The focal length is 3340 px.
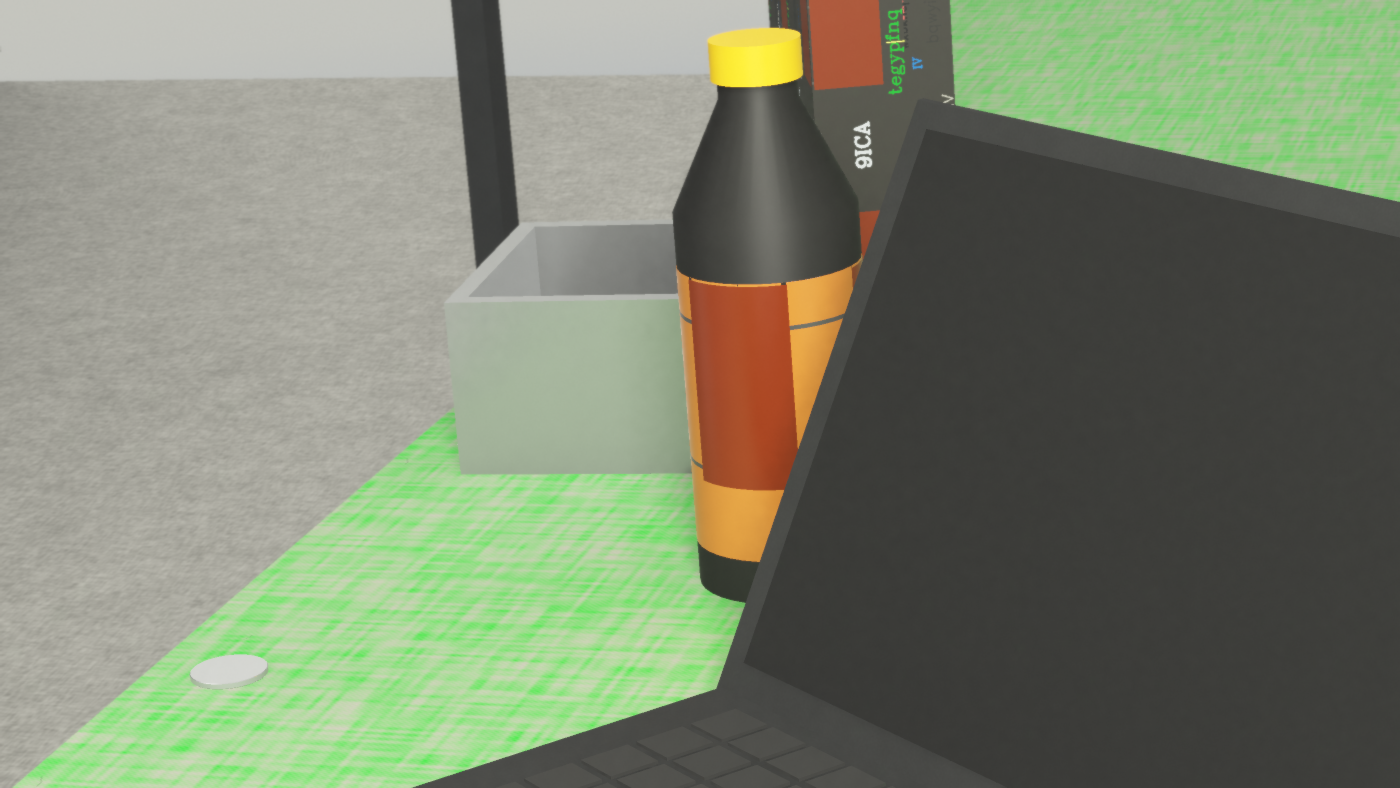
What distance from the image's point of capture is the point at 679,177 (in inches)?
205.81

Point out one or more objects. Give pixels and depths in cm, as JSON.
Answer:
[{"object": "bottle", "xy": [756, 293], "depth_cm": 106.7}]

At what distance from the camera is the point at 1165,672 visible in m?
0.862

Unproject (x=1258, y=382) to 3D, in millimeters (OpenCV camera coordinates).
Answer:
(144, -3, 862)

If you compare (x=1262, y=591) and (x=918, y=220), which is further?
(x=918, y=220)

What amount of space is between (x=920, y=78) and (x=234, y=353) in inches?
125.13

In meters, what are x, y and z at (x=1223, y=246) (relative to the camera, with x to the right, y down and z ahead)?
(0.139, -0.039, 0.885)

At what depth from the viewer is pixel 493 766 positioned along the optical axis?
0.956 meters

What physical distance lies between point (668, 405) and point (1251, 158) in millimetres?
514

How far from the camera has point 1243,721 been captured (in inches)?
32.94

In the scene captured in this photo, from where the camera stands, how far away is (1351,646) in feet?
2.677

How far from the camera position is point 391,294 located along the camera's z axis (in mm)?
4676

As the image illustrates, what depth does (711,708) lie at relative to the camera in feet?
3.235

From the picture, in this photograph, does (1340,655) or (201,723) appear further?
(201,723)

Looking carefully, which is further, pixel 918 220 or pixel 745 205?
pixel 745 205

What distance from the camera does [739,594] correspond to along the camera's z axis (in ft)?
3.617

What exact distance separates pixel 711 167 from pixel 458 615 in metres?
0.173

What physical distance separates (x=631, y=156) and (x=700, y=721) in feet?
14.582
